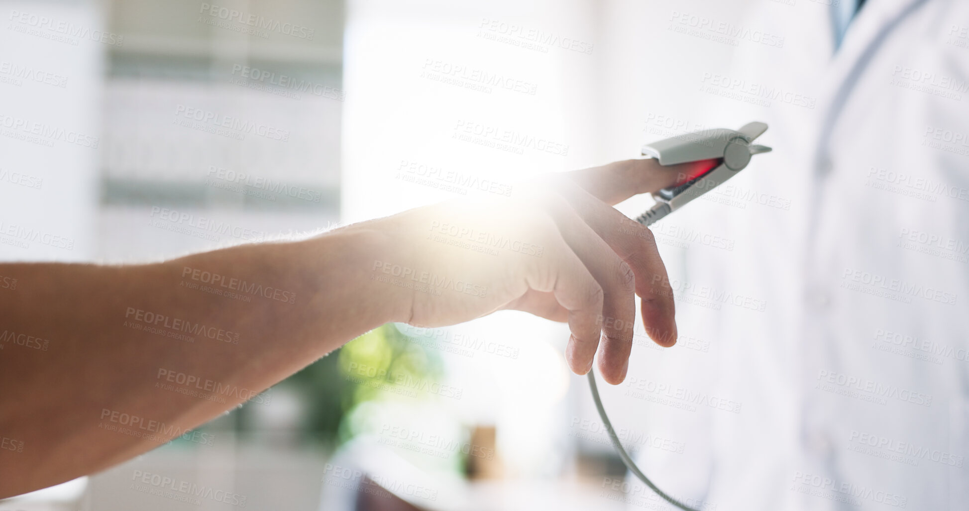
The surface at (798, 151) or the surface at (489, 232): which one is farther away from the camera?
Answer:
the surface at (798, 151)
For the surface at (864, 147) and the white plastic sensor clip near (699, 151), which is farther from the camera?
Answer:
the surface at (864, 147)
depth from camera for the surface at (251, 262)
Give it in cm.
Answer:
about 25.7 centimeters
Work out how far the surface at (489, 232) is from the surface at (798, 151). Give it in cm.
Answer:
about 22.1 centimeters
